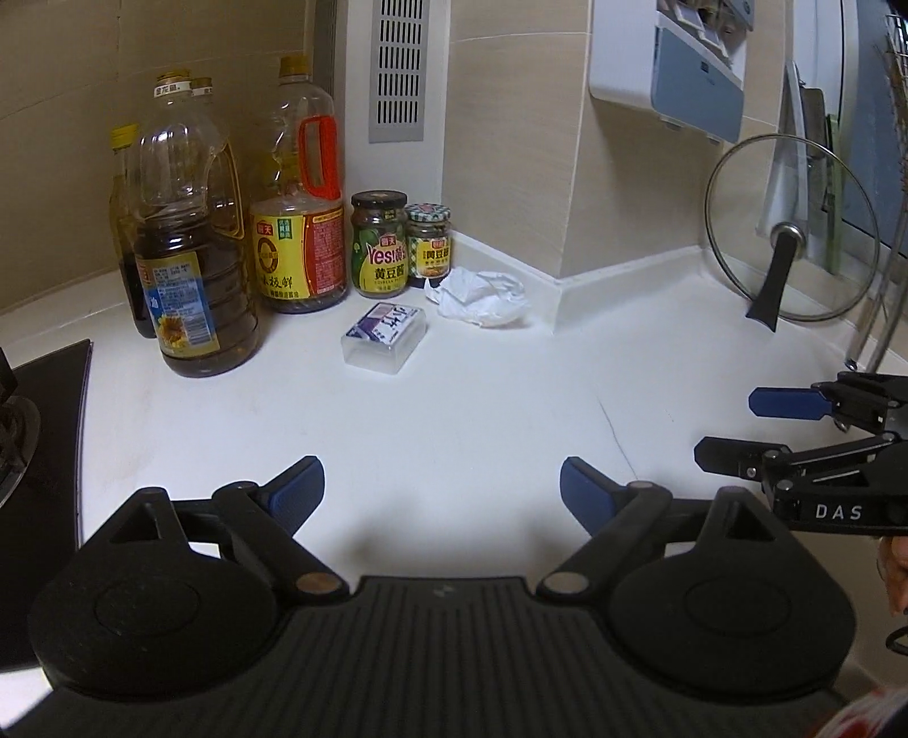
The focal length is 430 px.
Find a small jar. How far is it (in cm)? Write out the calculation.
Pixel: (379, 265)
Endpoints: (352, 244), (406, 244)
Apparent span = 406 − 352 = 54 px
True span ≈ 6.3 cm
Depth = focal length × true span / apparent span = 430 × 6.3 / 54 = 50.2 cm
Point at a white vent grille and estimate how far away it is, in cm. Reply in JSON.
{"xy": [402, 21], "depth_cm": 40.0}
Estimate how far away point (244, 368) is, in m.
0.382
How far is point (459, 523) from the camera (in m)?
0.260
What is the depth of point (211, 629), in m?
0.045
